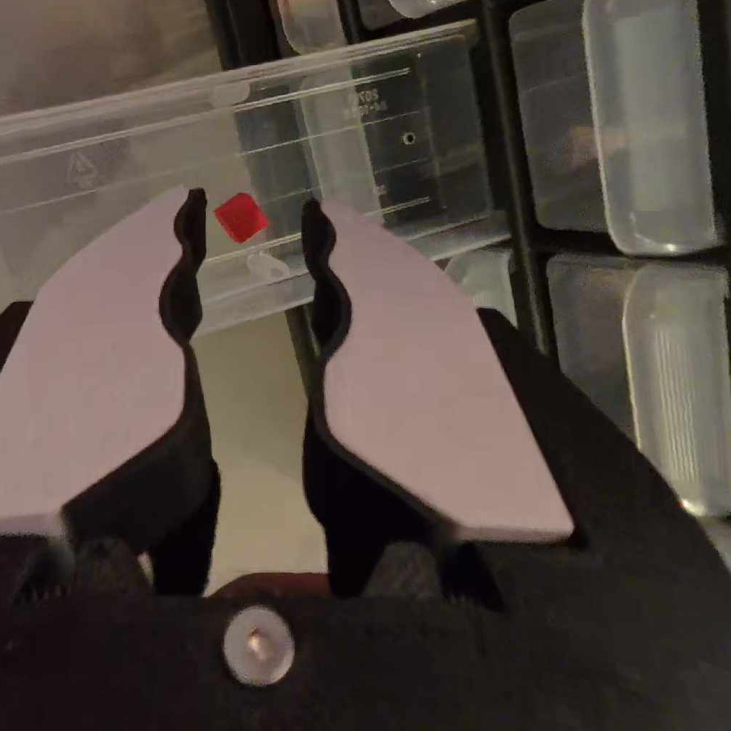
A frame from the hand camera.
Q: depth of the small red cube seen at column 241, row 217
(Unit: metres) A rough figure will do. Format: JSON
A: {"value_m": 0.14}
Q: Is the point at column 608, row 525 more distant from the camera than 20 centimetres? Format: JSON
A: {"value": false}
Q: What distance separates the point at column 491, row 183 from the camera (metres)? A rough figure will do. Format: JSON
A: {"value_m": 0.15}
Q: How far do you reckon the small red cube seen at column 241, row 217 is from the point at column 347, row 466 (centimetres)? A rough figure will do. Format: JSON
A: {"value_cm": 9}
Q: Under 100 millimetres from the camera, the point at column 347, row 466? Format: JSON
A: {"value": true}
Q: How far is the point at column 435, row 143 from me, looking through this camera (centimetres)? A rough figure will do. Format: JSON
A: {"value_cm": 16}
